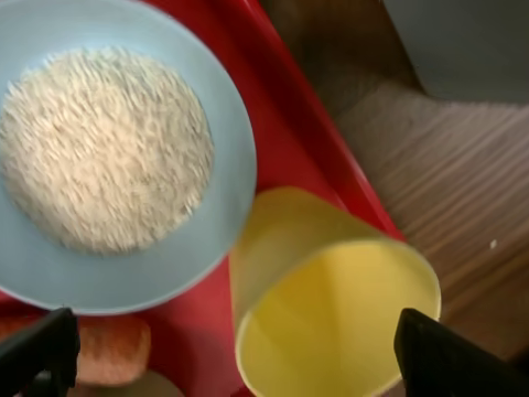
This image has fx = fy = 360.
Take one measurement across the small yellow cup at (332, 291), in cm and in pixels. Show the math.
Physical size: about 7.4 cm
Opposite edges: (231, 291), (440, 291)
Size in the image = 440 - 231 = 209 px
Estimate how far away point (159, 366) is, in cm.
22.5
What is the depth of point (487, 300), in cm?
25.6
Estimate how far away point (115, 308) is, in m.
0.150
